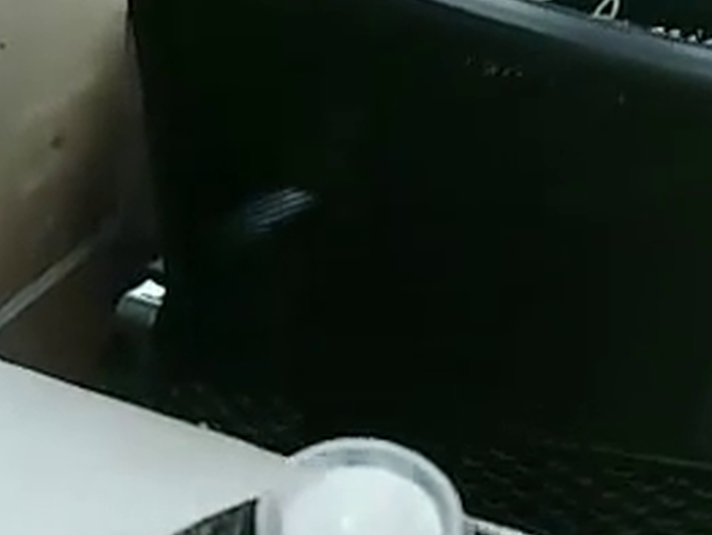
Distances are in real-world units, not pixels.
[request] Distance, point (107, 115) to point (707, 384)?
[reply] about 1.025 meters
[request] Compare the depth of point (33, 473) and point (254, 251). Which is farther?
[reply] point (254, 251)
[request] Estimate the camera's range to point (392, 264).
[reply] about 0.637 meters
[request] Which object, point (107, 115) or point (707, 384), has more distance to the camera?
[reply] point (107, 115)
